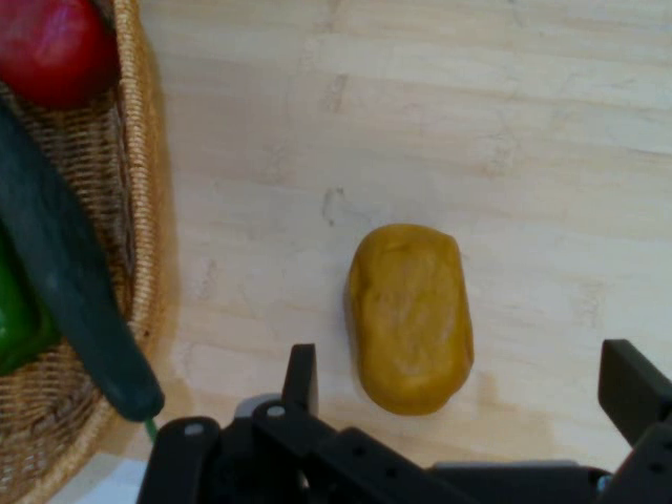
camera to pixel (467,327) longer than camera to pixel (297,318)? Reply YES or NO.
NO.

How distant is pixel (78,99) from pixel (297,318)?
The straight-line distance between pixel (297,318) and pixel (78,99) is 6.8 inches.

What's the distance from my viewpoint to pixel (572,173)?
The distance from the camera to pixel (572,173) comes out to 13.3 inches.

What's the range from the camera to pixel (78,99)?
By my estimate, pixel (78,99) is 14.0 inches from the camera.

